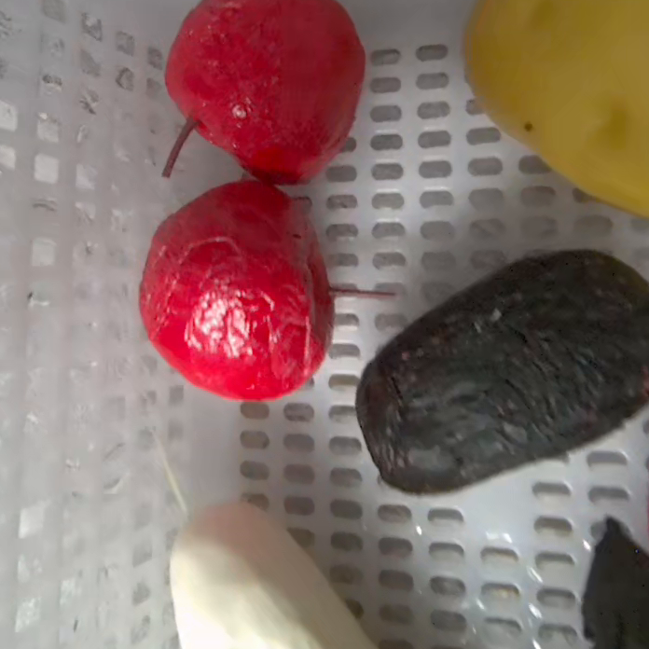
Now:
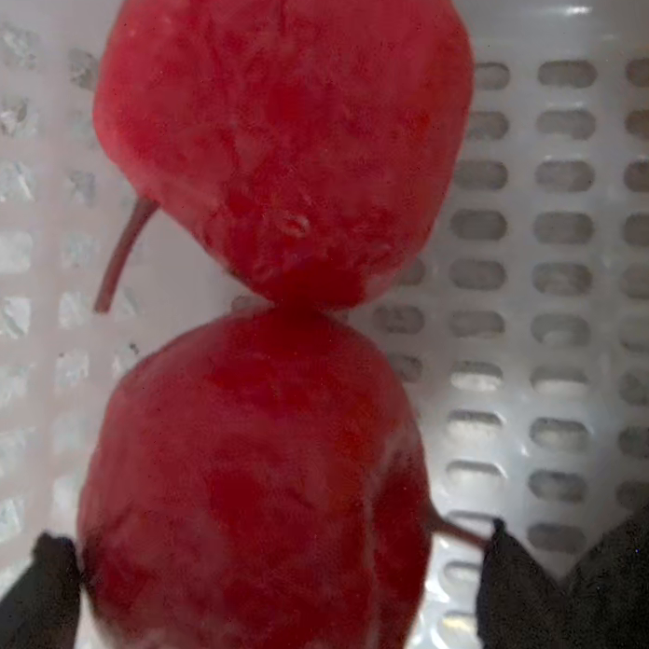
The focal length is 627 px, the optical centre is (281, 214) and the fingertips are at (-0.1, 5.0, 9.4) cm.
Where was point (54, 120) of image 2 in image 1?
[141, 82]
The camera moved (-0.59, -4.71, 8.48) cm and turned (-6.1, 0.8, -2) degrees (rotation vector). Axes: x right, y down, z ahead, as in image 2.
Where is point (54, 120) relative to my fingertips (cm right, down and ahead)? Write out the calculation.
Same point in image 1: (141, 82)
Lens distortion: small
With the camera's turn undone = (141, 82) rotated by (6.1, -0.8, 2) degrees = (134, 5)
Disparity in y = 5 - 120 = -115 px
Pixels from centre = 5 - 214 = -209 px
Depth = (focal length * move down - pixels from centre * move ahead) / disparity = (627 * (-4.71) - (-209) * 8.48) / (-115) = (-2953.17 - (-1772.32)) / (-115) = -1180.85 / (-115) = 10.3 cm
Right of the camera = (x - centre x) * depth / focal length = (54 - 281) * 10.3 / 627 = -3.7 cm
Down from the camera = (y - centre y) * depth / focal length = (120 - 214) * 10.3 / 627 = -1.5 cm
From the fingertips = (right, down, depth) - fingertips = (-3.7, -1.5, 10.3) - (-0.1, 5.0, 9.4) = (-3.6, -6.5, 0.9) cm
Is that point where the fingertips would close? no
